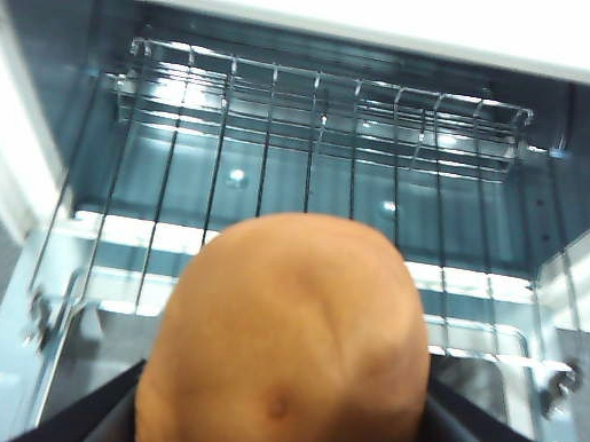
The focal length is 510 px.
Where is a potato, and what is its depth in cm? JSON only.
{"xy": [283, 378], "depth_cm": 8.4}
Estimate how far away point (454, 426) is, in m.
0.099
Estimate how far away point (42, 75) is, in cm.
19.5
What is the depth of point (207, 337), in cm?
8.8
